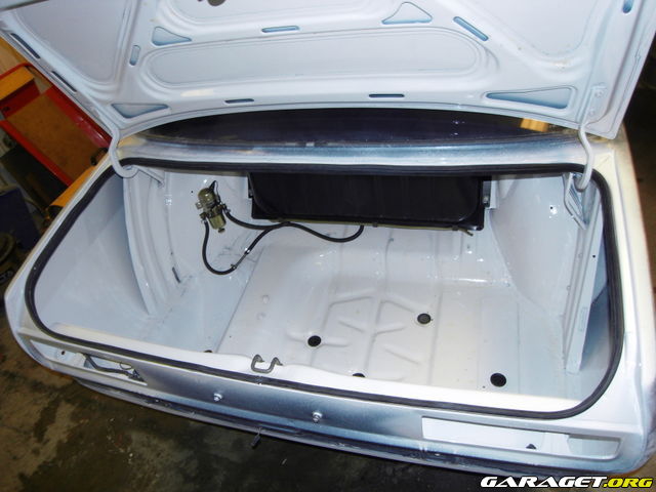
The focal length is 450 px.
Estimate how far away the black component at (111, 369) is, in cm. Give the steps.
Opposite edges: (85, 362), (142, 378)
Real size ≈ 14.1 cm
Size in pixels = √((142 - 85)² + (378 - 362)²) = 59 px
Distance from the camera = focal length × real size / size in pixels = 450 × 14.1 / 59 = 107.5 cm
